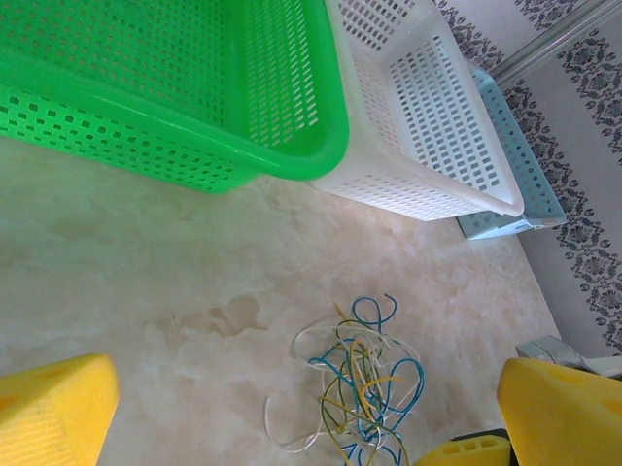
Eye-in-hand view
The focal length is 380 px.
[request] Which way does the white basket at column 424, row 170 have to go in the picture to reach the green basket at column 201, row 94? Up or down?
[reply] up
[request] In this photo, with respect to the white basket at column 424, row 170, does the green basket at column 201, row 94 appear left or right?
[reply] left
